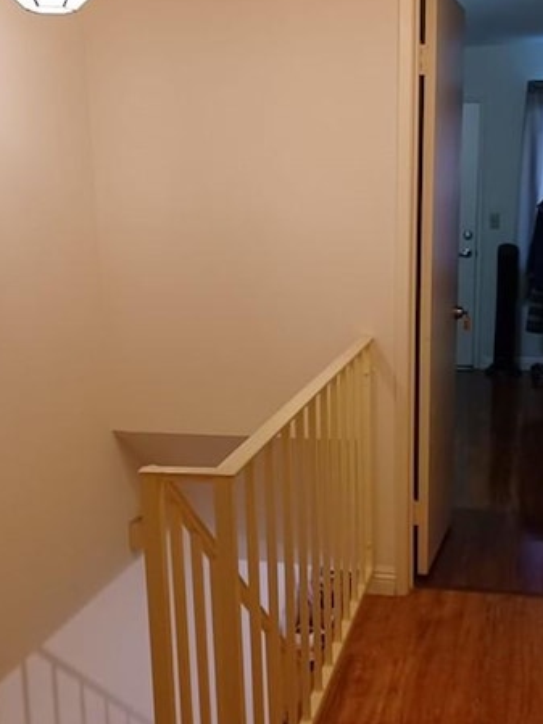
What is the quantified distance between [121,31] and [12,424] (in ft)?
4.86

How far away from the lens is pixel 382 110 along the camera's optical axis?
11.3ft

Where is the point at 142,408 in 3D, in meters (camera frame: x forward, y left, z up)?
(3.91, 0.52, -0.19)

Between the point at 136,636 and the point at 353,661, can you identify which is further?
the point at 136,636

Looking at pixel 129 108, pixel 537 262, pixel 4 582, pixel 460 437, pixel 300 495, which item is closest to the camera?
pixel 300 495

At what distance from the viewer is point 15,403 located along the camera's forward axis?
325cm

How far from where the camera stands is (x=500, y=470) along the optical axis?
17.2 feet

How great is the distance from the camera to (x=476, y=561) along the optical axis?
13.0ft

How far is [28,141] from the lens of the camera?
10.9 feet

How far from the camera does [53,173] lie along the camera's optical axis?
3.49m

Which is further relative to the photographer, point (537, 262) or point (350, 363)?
point (537, 262)

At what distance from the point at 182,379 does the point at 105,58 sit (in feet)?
3.93

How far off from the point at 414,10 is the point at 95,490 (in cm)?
208

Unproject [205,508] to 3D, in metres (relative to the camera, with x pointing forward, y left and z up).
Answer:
(4.15, 0.28, -0.63)

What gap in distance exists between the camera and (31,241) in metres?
3.34

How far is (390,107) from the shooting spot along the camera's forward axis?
11.3 ft

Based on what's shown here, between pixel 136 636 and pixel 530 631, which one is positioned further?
pixel 136 636

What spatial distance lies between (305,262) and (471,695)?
64.0 inches

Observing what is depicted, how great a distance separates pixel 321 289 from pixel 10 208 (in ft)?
3.65

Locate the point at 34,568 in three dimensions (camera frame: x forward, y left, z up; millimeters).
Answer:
(3346, 826, -719)

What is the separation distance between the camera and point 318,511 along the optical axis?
284 cm

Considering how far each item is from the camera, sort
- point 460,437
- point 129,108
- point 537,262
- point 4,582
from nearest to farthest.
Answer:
point 4,582
point 129,108
point 460,437
point 537,262

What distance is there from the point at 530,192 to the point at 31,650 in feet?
18.4
